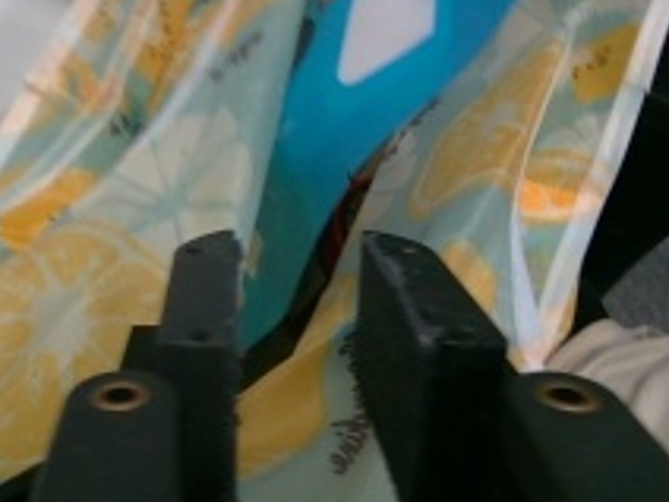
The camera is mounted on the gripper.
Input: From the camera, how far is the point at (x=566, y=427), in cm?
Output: The depth is 7.1 centimeters.
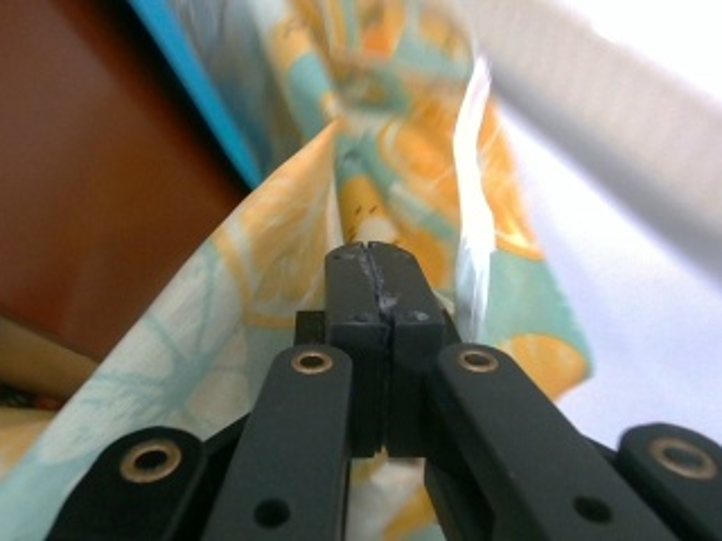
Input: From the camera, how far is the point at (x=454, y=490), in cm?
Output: The depth is 7.0 centimeters.
